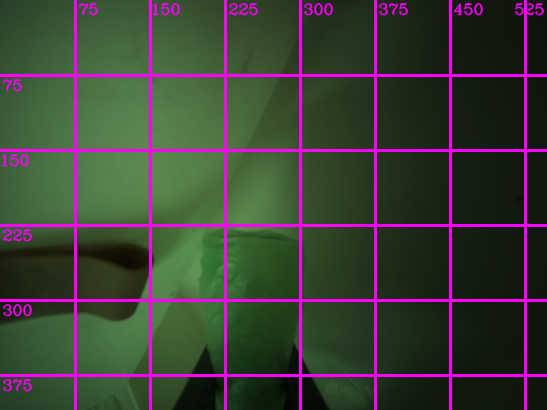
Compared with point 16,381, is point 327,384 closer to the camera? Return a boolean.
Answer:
False
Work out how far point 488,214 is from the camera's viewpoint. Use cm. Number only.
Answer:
10.7
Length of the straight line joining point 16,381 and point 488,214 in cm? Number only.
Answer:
18.5
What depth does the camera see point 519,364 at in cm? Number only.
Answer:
10.3
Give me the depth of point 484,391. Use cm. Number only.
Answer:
10.7
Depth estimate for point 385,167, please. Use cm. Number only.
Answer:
12.6
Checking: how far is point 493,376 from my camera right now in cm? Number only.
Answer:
10.6
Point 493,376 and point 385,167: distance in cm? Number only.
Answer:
9.5
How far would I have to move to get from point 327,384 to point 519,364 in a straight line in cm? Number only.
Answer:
9.0
